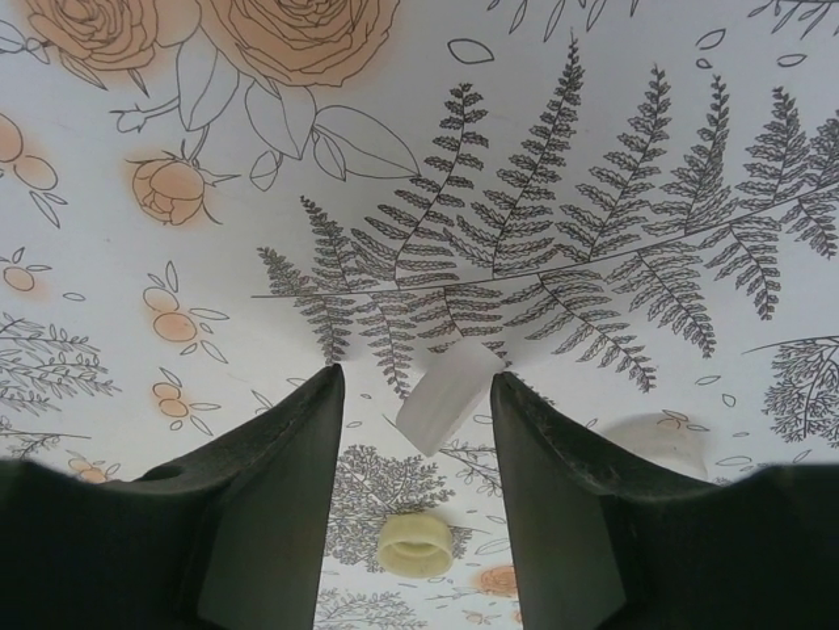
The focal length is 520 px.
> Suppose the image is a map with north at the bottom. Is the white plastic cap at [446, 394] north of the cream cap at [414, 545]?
No
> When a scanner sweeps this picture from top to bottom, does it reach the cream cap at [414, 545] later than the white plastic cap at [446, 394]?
Yes
